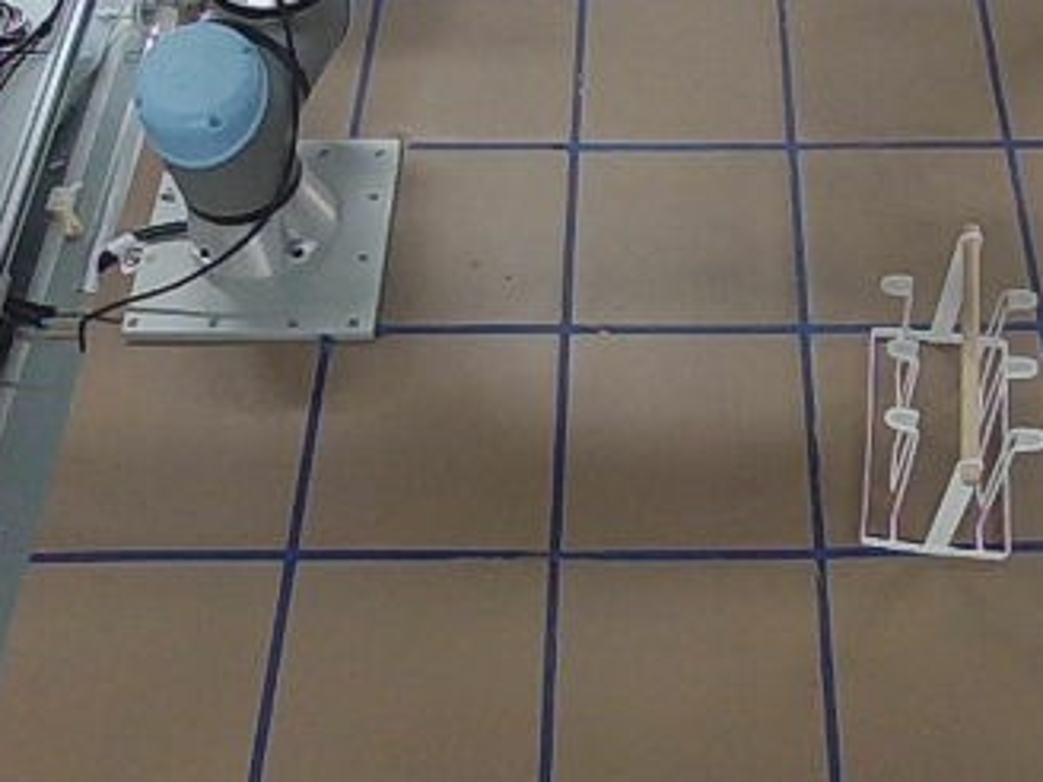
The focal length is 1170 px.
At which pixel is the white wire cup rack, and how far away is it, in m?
(939, 411), 1.124 m
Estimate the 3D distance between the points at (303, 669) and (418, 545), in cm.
14.3
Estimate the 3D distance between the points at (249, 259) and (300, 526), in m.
0.27
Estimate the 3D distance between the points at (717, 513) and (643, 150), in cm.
44.0
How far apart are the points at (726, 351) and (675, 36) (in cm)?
43.5
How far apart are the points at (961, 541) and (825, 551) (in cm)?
12.4
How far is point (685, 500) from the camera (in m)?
1.09
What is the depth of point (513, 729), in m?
0.98
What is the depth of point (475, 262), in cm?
122.4
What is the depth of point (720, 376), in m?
1.15
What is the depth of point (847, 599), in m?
1.04
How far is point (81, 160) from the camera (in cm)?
232.3
